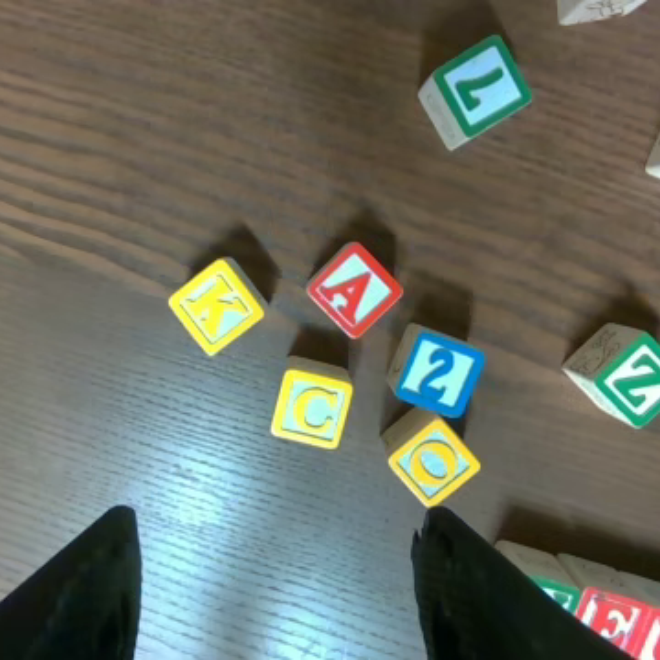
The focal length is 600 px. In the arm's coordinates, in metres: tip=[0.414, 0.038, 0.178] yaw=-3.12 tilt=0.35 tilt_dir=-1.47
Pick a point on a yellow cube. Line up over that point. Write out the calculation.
Yellow cube: at (217, 303)
Where the gripper would land: (281, 360)
Offset right in the image ~ -0.026 m
Offset up in the image ~ 0.028 m
Image right, in the arm's axes = (cos(yaw), sin(yaw)) = (cos(-3.12), sin(-3.12)) = (-1.000, -0.022)
Image up, in the arm's axes = (-sin(yaw), cos(yaw)) = (0.022, -1.000)
Move = offset right * image right + offset up * image up = -0.026 * (-1.000, -0.022) + 0.028 * (0.022, -1.000) = (0.027, -0.027) m
Target = tip + move = (0.414, 0.038) + (0.027, -0.027) = (0.441, 0.011) m
Length of the move = sqrt(0.027**2 + (-0.027)**2) = 0.038 m
Lined up to begin with (within 0.02 m)? 0.038 >= 0.02, so no
